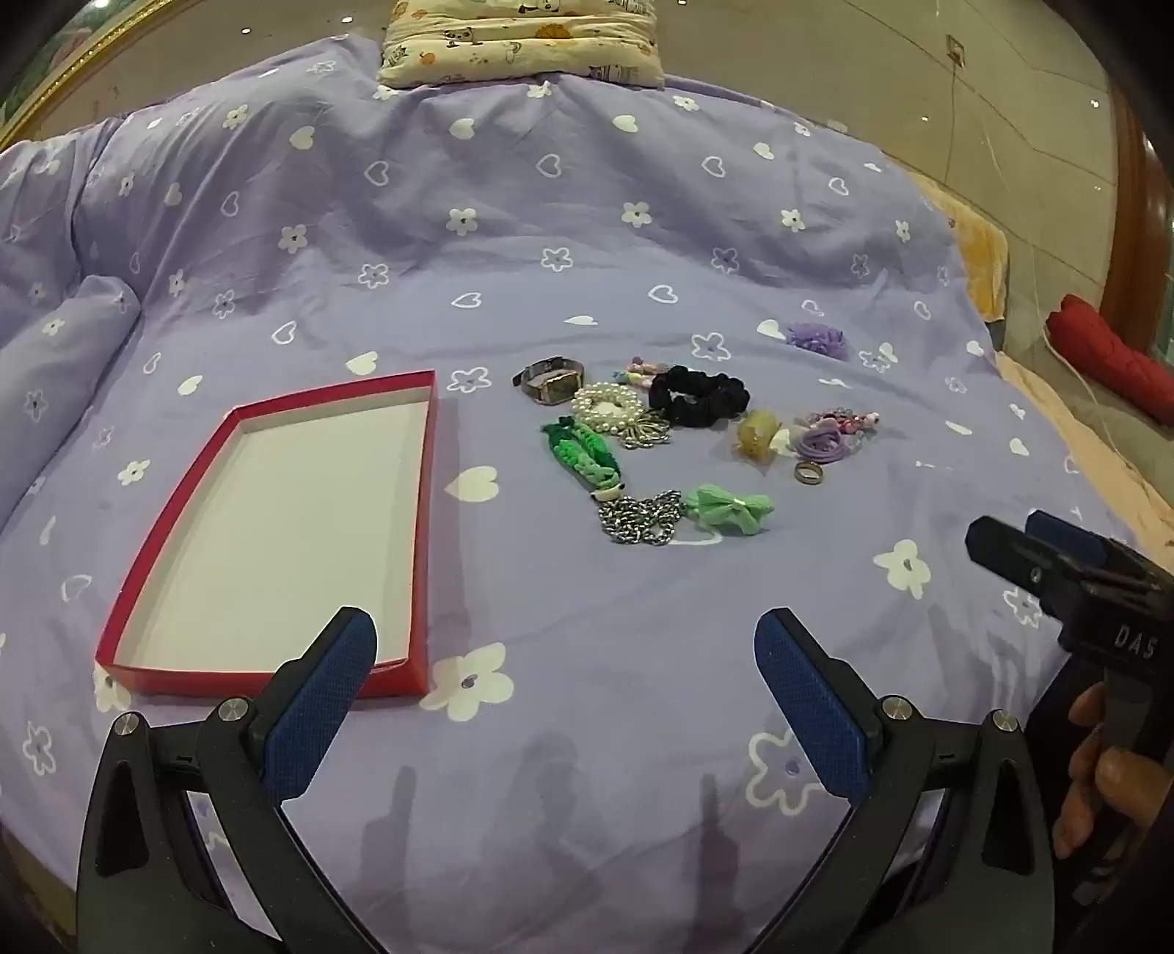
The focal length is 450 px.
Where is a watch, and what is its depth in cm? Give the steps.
Pixel: (564, 376)
Edge pixels: (523, 391), (583, 371)
Size in the image = √((583 - 523)² + (391 - 371)²) = 63 px
Actual size ≈ 5.4 cm
Distance from the camera = focal length × actual size / size in the image = 450 × 5.4 / 63 = 38.6 cm
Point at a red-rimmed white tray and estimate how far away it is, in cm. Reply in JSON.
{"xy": [299, 514], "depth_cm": 27.4}
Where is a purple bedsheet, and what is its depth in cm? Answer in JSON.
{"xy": [617, 787], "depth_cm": 13.7}
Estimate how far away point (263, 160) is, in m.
0.401
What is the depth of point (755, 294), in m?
0.557
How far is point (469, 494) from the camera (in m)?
0.287
